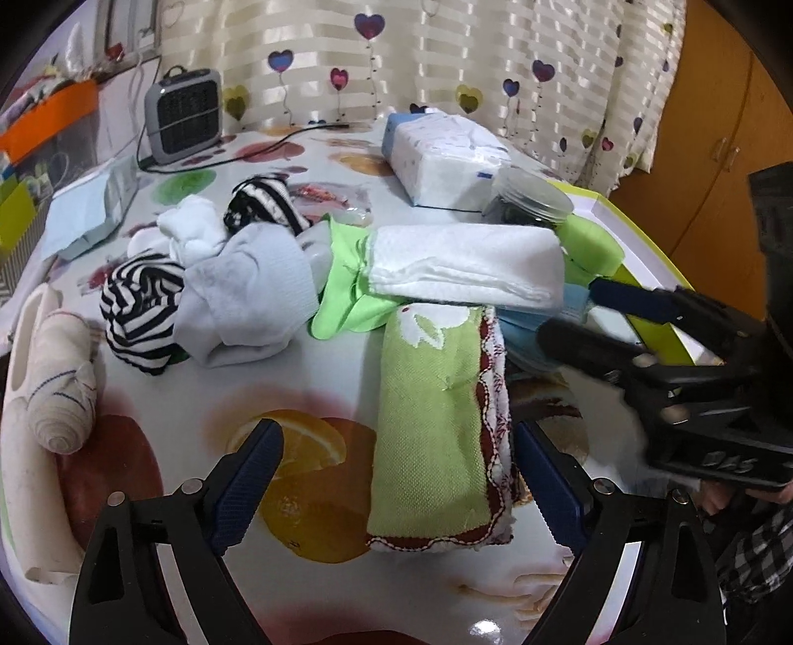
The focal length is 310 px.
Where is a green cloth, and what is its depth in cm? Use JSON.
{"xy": [427, 478], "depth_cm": 9.5}
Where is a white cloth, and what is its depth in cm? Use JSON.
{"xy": [246, 301], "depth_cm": 12.1}
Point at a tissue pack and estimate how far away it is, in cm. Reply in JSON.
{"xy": [444, 160], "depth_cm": 21.8}
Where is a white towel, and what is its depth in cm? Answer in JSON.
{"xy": [499, 265], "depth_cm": 13.5}
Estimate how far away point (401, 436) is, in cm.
10.5
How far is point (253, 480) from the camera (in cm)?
8.1
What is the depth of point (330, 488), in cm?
11.5
